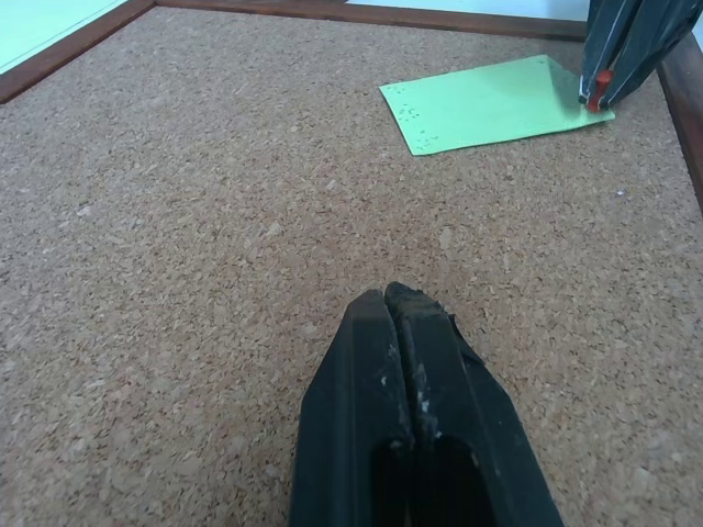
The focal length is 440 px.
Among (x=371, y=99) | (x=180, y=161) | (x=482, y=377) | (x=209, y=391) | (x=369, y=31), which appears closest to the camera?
(x=482, y=377)

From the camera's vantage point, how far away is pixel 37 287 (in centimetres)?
11.4

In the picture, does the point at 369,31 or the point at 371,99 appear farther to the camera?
the point at 369,31

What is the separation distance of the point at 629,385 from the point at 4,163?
20.4 centimetres

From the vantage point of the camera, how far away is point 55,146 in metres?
0.157

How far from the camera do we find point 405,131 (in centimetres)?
15.5

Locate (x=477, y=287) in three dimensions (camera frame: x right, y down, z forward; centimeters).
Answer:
(3.2, 0.5, 11.1)

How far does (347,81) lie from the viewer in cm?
18.1

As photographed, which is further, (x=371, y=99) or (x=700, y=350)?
(x=371, y=99)

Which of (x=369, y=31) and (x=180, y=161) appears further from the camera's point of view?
(x=369, y=31)

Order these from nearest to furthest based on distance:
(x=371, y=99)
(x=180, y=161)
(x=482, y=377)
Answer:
(x=482, y=377), (x=180, y=161), (x=371, y=99)

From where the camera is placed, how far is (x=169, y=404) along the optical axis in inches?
3.65

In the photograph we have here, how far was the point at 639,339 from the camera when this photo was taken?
0.327 feet

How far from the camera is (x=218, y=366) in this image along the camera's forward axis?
9.8 centimetres

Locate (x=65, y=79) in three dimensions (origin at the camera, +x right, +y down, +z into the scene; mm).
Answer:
(-130, -85, 191)

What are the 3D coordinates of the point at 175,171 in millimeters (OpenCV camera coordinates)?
(-60, -32, 144)

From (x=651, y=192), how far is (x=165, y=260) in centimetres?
14.7

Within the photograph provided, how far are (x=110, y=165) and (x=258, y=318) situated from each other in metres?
0.089

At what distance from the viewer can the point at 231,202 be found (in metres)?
0.134

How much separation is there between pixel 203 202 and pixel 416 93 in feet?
0.313

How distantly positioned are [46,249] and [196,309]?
2.11 inches

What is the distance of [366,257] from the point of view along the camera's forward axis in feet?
0.387
